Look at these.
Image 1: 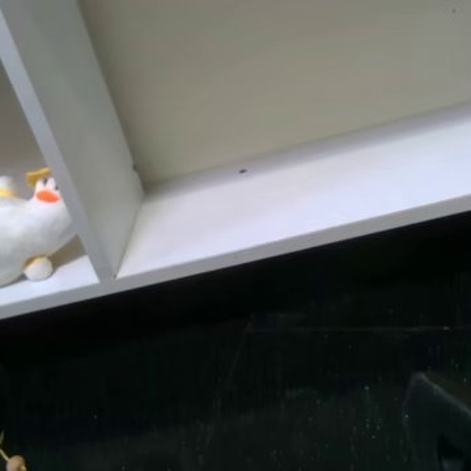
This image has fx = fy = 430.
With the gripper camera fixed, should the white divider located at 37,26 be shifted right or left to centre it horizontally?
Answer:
right
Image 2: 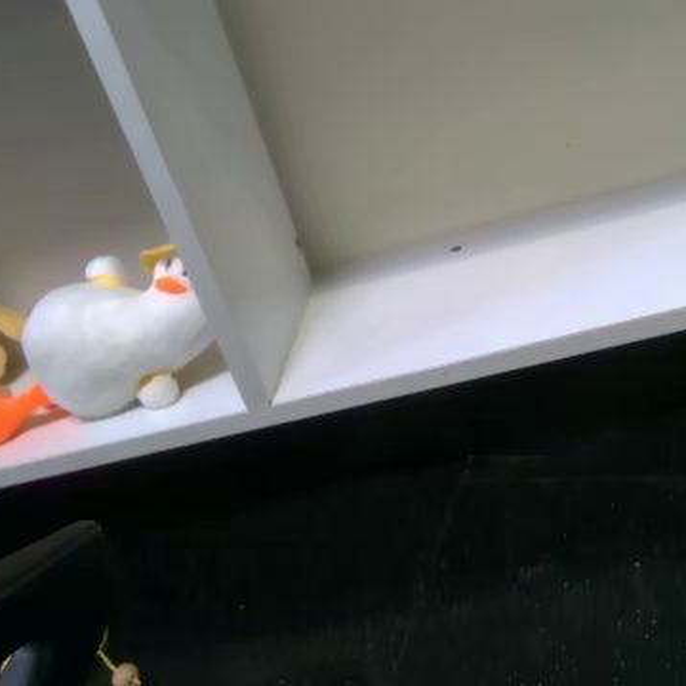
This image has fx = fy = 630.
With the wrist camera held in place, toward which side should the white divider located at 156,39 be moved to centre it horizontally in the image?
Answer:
right
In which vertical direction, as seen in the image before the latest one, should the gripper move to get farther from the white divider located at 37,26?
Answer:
down
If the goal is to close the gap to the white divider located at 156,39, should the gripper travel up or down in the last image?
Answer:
up
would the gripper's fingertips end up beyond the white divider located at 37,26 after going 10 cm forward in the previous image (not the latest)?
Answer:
no
